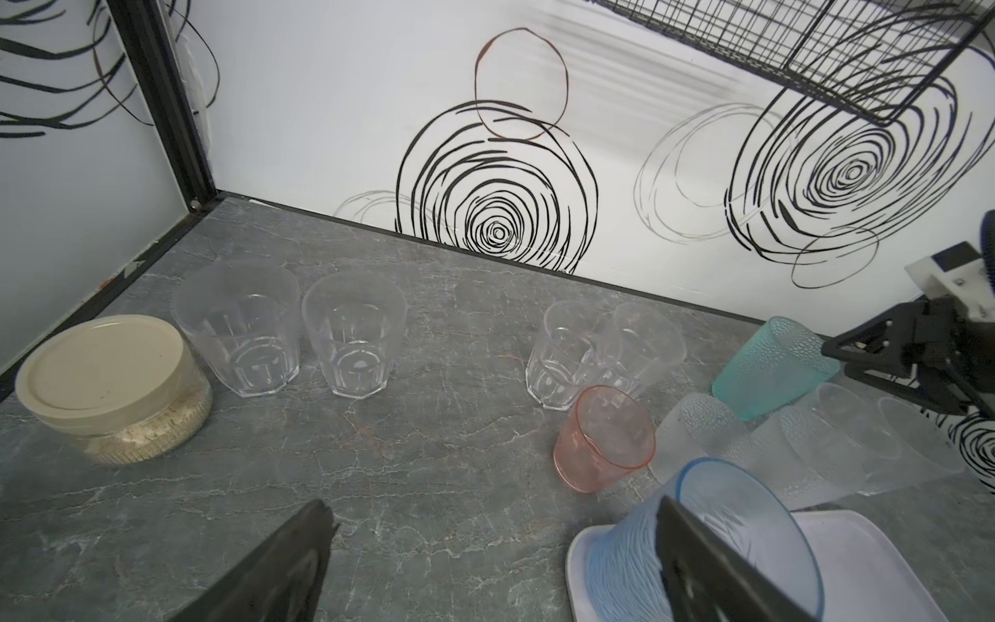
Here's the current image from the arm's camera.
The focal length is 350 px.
[INFO] side shift to align with the wide beige-lidded jar near [107, 387]: 25 cm left
[INFO] the wide beige-lidded jar near [107, 387] ahead of fingertips along the tool axis: 12 cm
